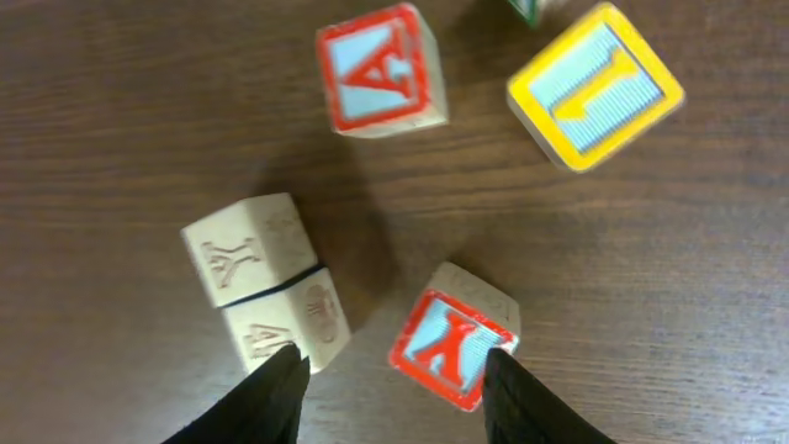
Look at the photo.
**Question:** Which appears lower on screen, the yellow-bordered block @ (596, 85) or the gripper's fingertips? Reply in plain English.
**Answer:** The gripper's fingertips are lower in the photo.

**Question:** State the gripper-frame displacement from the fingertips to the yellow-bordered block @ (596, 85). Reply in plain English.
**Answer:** To get to the yellow-bordered block @ (596, 85): 2.0 in to the right, 2.4 in up and 1.2 in forward.

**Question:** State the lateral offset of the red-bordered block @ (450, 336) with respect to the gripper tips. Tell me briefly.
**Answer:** Should be 0.7 in to the right.

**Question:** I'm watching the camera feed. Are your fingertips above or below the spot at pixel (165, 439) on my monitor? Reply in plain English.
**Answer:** In the shot, the fingertips are above the spot at pixel (165, 439).

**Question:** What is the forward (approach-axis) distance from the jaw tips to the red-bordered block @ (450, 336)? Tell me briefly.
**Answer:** 0.8 in or so.

